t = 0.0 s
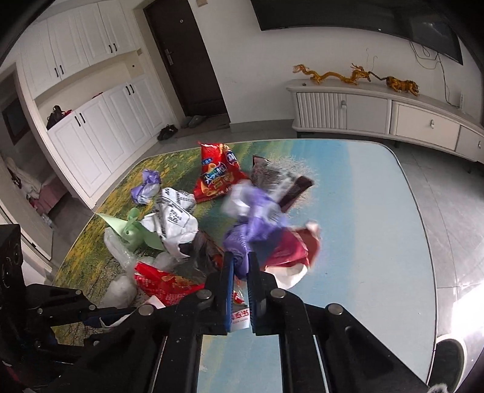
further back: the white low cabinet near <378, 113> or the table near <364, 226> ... the white low cabinet
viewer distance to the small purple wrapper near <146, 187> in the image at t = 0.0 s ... 0.278 m
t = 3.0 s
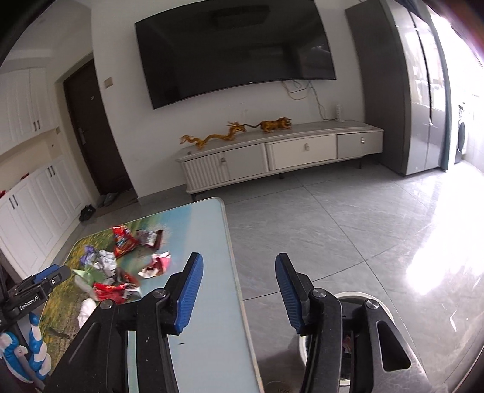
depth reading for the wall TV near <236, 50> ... 1.130 m
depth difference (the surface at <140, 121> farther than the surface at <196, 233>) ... 0.936 m
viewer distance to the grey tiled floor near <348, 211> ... 1.057 m
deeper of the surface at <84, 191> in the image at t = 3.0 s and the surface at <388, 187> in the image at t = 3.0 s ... the surface at <84, 191> in the image at t = 3.0 s
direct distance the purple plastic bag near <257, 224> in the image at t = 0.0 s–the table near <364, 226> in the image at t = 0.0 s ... 0.114 m
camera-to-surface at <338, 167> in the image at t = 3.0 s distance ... 1.606 m
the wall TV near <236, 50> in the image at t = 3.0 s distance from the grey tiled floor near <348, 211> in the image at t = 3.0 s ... 1.427 m
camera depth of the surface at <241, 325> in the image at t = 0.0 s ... 0.104 m
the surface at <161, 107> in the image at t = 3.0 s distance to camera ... 1.313 m
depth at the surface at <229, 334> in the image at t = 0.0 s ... 0.121 m
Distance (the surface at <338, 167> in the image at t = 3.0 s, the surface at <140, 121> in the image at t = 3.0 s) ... 1.828 m
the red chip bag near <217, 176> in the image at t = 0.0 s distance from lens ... 0.249 m
